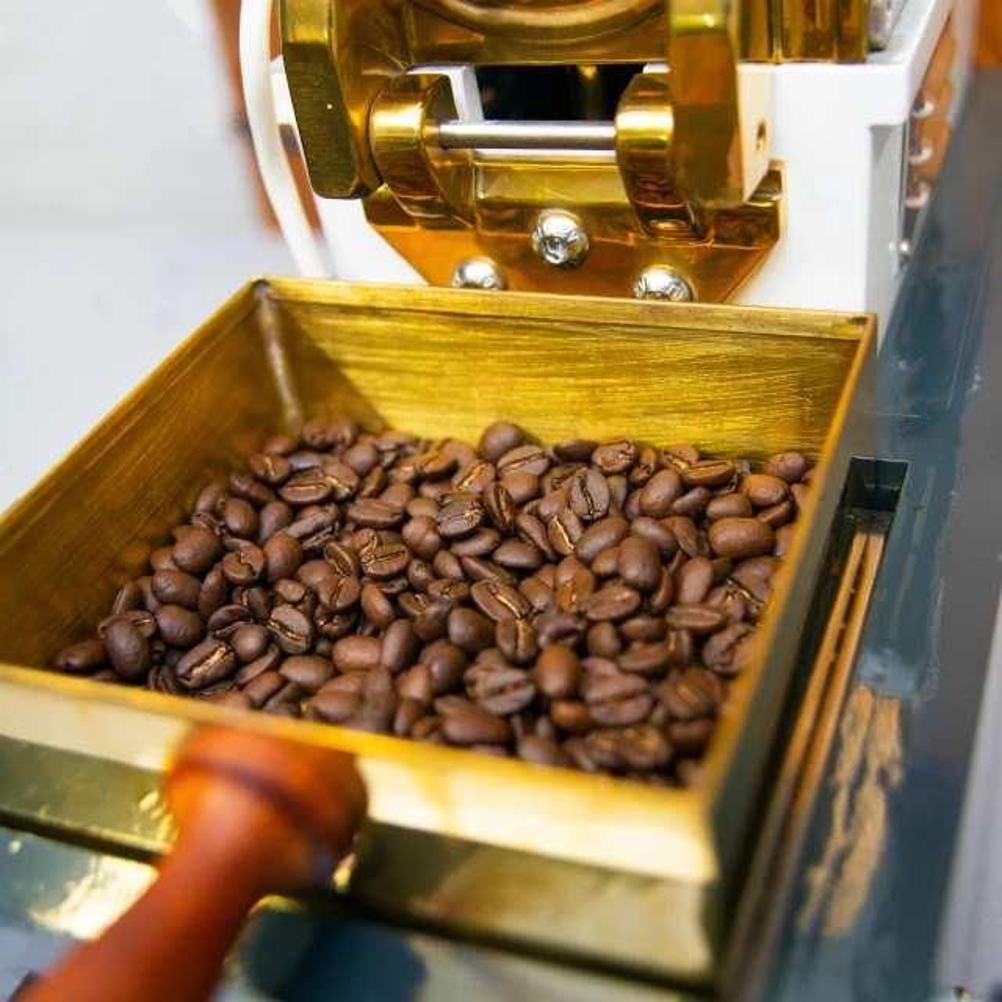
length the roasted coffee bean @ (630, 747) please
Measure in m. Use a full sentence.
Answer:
Measured along its longest side, the roasted coffee bean @ (630, 747) is about 0.011 meters.
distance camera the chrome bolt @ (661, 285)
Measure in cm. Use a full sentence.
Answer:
The distance from the camera to the chrome bolt @ (661, 285) is 29.3 centimeters.
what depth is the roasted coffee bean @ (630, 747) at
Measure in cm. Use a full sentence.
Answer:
From the lens, the roasted coffee bean @ (630, 747) is about 22.3 centimeters away.
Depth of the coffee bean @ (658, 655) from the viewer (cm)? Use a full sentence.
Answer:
Along the camera's viewing axis, the coffee bean @ (658, 655) is 23.7 centimeters out.
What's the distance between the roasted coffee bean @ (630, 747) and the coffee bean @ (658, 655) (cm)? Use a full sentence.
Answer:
From the roasted coffee bean @ (630, 747) to the coffee bean @ (658, 655) it is 1.8 centimeters.
